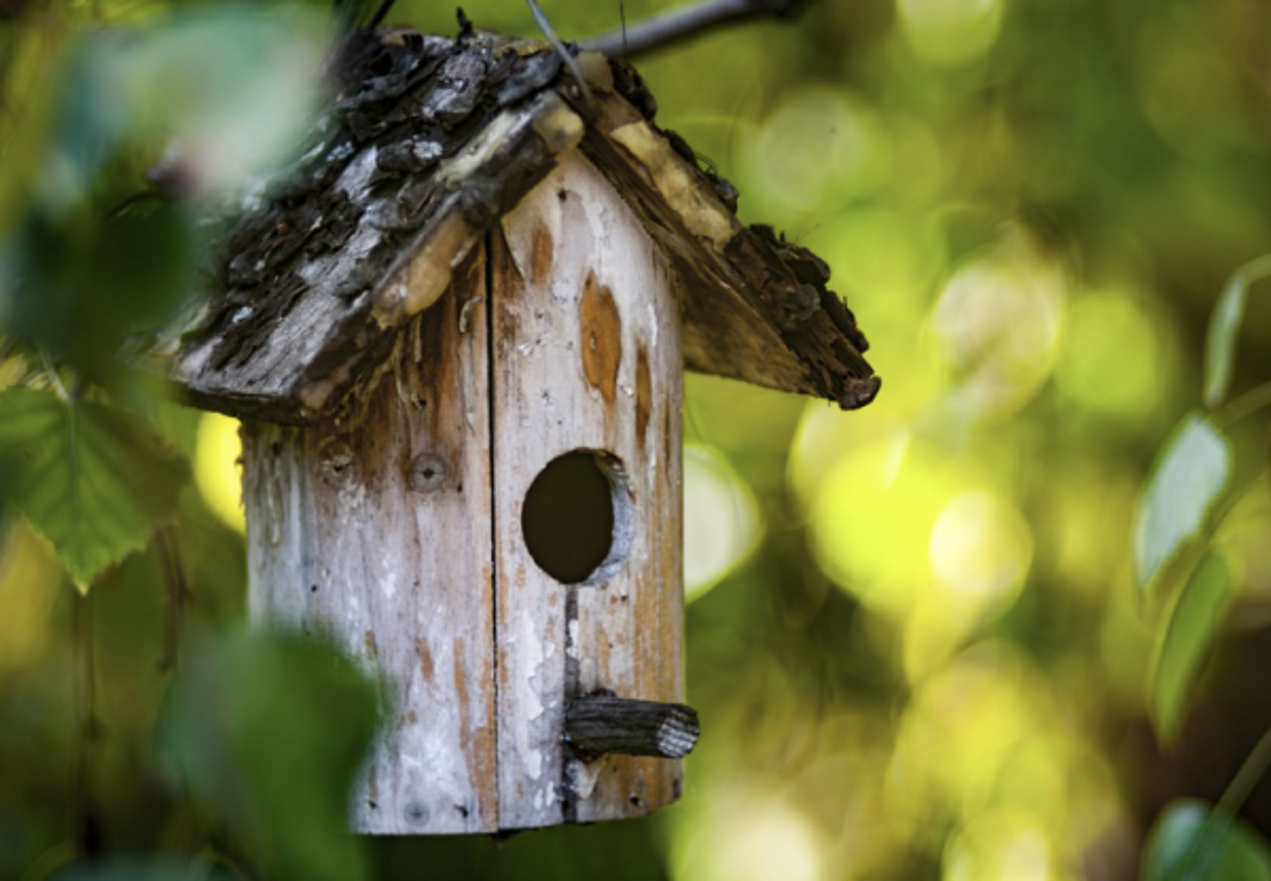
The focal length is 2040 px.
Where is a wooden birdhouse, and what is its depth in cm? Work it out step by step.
Position in the image: (494, 418)
Opposite edges: (494, 37), (494, 831)
Size in pixels = 831 - 37 = 794 px
True size: about 22.2 cm
Distance from the camera = focal length * true size / size in pixels = 2040 * 22.2 / 794 = 57.0 cm
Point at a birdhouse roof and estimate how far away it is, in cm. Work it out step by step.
Position in the image: (452, 193)
Opposite edges: (223, 238), (808, 250)
Size in pixels = sqrt((808 - 223)^2 + (250 - 238)^2) = 585 px
True size: about 16.1 cm
Distance from the camera = focal length * true size / size in pixels = 2040 * 16.1 / 585 = 56.1 cm
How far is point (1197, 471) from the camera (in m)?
0.562
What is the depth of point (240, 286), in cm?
57.9
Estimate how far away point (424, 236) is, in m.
0.531
